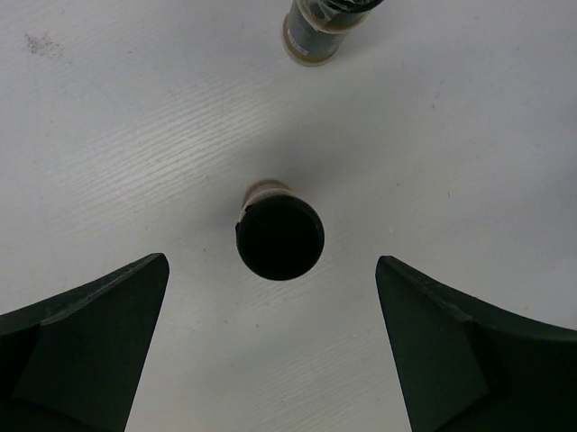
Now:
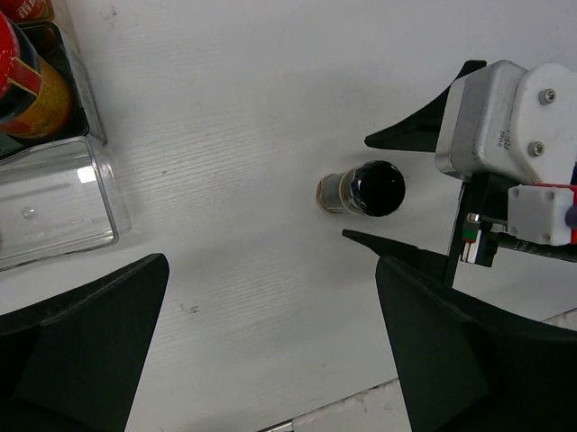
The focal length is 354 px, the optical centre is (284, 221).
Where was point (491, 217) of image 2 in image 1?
moved
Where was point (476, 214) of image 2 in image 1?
moved
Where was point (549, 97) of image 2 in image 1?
moved
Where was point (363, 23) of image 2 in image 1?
[149, 115]
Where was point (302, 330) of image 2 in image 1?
out of view
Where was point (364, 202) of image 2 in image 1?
moved
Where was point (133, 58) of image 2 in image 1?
out of view
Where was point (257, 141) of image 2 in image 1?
hidden
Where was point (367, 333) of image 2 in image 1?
out of view
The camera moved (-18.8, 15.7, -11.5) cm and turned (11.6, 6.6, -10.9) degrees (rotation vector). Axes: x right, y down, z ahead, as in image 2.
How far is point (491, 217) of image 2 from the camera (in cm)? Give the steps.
Match in image 1: it moved, so can't triangulate
Depth by eye ≈ 17.6 cm
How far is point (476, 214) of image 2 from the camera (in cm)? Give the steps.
Match in image 1: it moved, so can't triangulate
Depth by eye ≈ 17.8 cm
